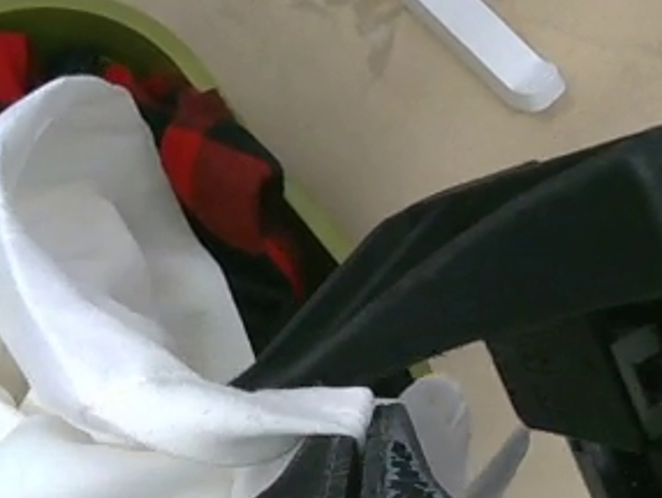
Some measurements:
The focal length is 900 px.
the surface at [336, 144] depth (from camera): 54.8 centimeters
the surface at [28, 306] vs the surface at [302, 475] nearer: the surface at [302, 475]
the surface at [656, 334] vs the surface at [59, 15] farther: the surface at [59, 15]
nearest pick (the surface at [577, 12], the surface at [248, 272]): the surface at [248, 272]
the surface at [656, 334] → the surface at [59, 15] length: 29.9 centimeters
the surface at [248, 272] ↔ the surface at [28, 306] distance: 17.2 centimeters
